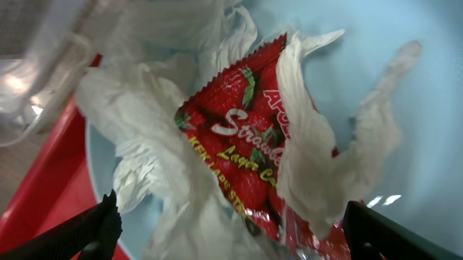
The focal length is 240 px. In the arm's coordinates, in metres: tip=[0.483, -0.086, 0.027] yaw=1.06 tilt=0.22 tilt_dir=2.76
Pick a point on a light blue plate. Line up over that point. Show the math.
Light blue plate: at (381, 22)
Where the gripper would land: (229, 208)
Offset right in the picture ≈ 0.064 m
Offset up in the picture ≈ 0.077 m
Picture right, in the arm's axes = (cos(yaw), sin(yaw)) = (cos(1.06), sin(1.06)) = (0.489, 0.872)
Picture up, in the arm's axes = (-sin(yaw), cos(yaw)) = (-0.872, 0.489)
Move = offset right × picture right + offset up × picture up = 0.064 × (0.489, 0.872) + 0.077 × (-0.872, 0.489) = (-0.036, 0.093) m
New position = tip + move = (0.483, -0.086) + (-0.036, 0.093) = (0.447, 0.007) m
Length of the move = √((-0.036)² + 0.093²) = 0.100 m
Lined up already (within 0.02 m)? 0.100 ≥ 0.02, so no
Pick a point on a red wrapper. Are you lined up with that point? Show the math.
Red wrapper: at (232, 121)
Where the gripper would land: (229, 208)
Offset right in the picture ≈ 0.001 m
Offset up in the picture ≈ 0.036 m
Picture right, in the arm's axes = (cos(yaw), sin(yaw)) = (cos(1.06), sin(1.06)) = (0.489, 0.872)
Picture up, in the arm's axes = (-sin(yaw), cos(yaw)) = (-0.872, 0.489)
Move = offset right × picture right + offset up × picture up = 0.001 × (0.489, 0.872) + 0.036 × (-0.872, 0.489) = (-0.031, 0.018) m
New position = tip + move = (0.483, -0.086) + (-0.031, 0.018) = (0.452, -0.068) m
Length of the move = √((-0.031)² + 0.018²) = 0.036 m
Lined up (within 0.02 m)? 0.036 ≥ 0.02, so no
